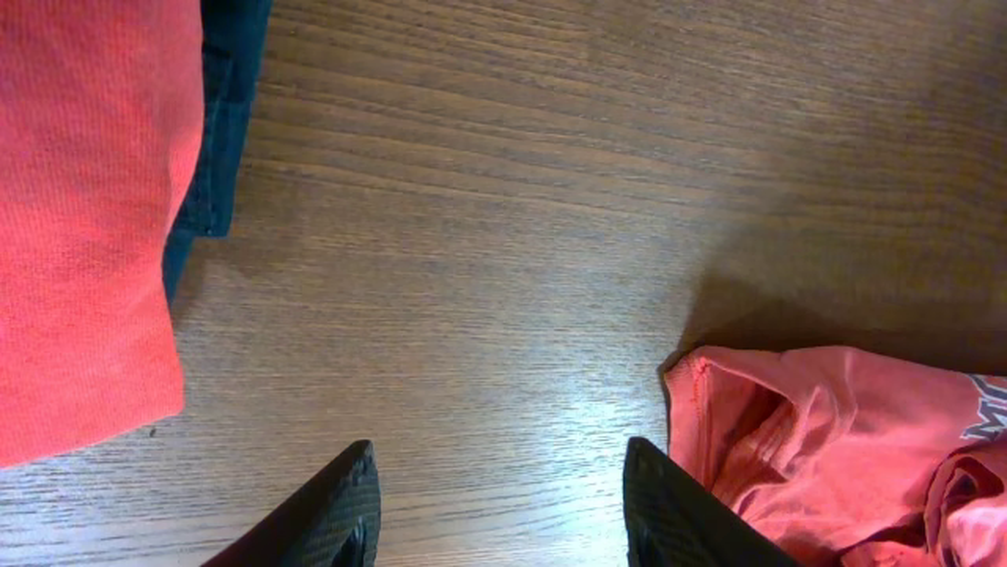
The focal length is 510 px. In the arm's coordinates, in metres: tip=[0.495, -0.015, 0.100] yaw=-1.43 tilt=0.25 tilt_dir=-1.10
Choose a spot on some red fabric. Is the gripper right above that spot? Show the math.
Red fabric: pixel (99, 55)
Spot straight below the gripper: (434, 270)
Gap right in the picture ~ -0.060 m
Gap up in the picture ~ 0.070 m
Picture right, in the arm's axes = (cos(yaw), sin(yaw)) = (cos(-1.43), sin(-1.43)) = (0.140, -0.990)
Picture up, in the arm's axes = (-sin(yaw), cos(yaw)) = (0.990, 0.140)
Move = gap right * picture right + gap up * picture up = -0.060 * (0.140, -0.990) + 0.070 * (0.990, 0.140) = (0.061, 0.069) m
New position = tip + move = (0.495, -0.015) + (0.061, 0.069) = (0.556, 0.054) m
Distance to move = sqrt(0.061**2 + 0.069**2) = 0.092 m
Lined up (within 0.02 m)? 0.092 >= 0.02, so no
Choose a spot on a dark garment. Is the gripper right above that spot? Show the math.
Dark garment: pixel (225, 117)
Spot straight below the gripper: (434, 270)
Gap right in the picture ~ -0.056 m
Gap up in the picture ~ 0.057 m
Picture right, in the arm's axes = (cos(yaw), sin(yaw)) = (cos(-1.43), sin(-1.43)) = (0.140, -0.990)
Picture up, in the arm's axes = (-sin(yaw), cos(yaw)) = (0.990, 0.140)
Move = gap right * picture right + gap up * picture up = -0.056 * (0.140, -0.990) + 0.057 * (0.990, 0.140) = (0.049, 0.063) m
New position = tip + move = (0.495, -0.015) + (0.049, 0.063) = (0.544, 0.048) m
Distance to move = sqrt(0.049**2 + 0.063**2) = 0.080 m
Lined up (within 0.02 m)? 0.080 >= 0.02, so no
